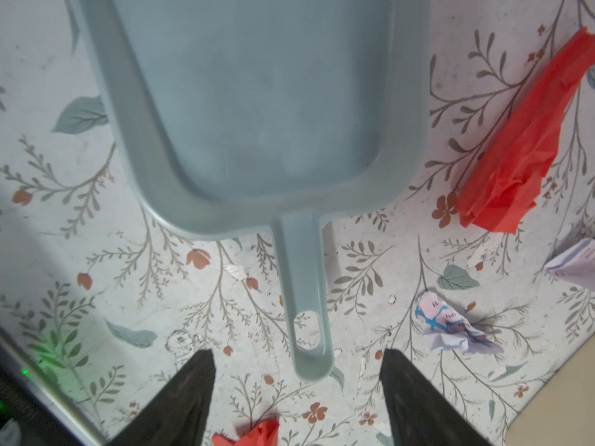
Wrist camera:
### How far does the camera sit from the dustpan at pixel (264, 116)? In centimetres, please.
It's about 11.5 centimetres away.

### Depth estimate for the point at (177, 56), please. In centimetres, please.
The point at (177, 56) sits about 10.3 centimetres away.

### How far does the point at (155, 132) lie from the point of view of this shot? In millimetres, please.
Approximately 111 millimetres.

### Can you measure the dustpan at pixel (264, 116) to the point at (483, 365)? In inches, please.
Best guess: 9.4 inches.

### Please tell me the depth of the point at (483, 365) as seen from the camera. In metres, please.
The camera is 0.199 metres from the point at (483, 365).

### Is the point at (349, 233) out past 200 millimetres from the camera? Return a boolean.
false

